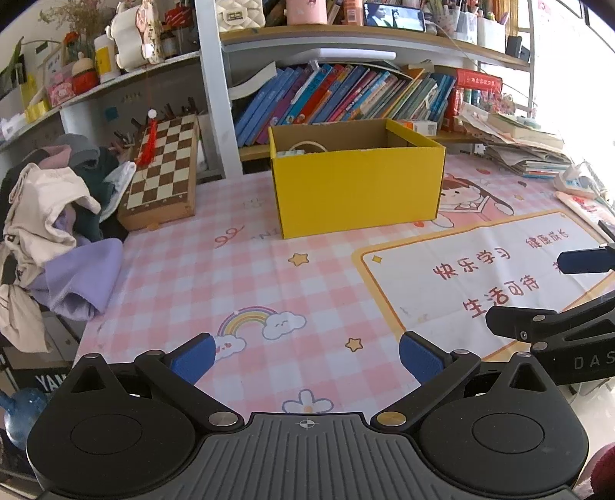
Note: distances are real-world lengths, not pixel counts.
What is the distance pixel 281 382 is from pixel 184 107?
2.617ft

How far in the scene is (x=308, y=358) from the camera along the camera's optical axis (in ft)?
0.816

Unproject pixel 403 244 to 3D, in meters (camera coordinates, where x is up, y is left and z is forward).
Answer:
(0.028, -0.127, 0.369)

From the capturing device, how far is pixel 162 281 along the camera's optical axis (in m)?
0.346

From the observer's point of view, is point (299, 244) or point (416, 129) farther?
point (416, 129)

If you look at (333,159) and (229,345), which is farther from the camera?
(333,159)

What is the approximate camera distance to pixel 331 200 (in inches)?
14.41

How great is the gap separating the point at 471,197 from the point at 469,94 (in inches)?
21.11

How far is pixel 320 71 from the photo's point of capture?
57.6 cm

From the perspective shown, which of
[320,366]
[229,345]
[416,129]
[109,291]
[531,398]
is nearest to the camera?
[531,398]

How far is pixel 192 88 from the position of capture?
2.246 feet

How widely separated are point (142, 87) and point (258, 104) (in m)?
0.419

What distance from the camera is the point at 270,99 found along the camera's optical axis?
0.597 m

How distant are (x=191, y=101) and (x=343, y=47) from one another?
44.9cm

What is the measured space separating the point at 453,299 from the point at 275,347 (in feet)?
0.643

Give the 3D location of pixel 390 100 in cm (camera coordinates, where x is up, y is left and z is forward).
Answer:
(43.6, -21.7, 64.8)

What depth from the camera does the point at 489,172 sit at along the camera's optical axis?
0.569 m

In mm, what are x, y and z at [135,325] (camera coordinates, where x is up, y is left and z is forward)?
(-70, 203, 288)

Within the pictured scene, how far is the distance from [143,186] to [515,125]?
2.768 ft

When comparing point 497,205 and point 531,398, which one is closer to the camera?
point 531,398

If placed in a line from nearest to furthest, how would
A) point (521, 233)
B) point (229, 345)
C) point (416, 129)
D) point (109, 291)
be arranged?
point (229, 345)
point (109, 291)
point (521, 233)
point (416, 129)

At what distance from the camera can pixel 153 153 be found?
0.494 metres

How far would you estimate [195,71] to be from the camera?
657 mm
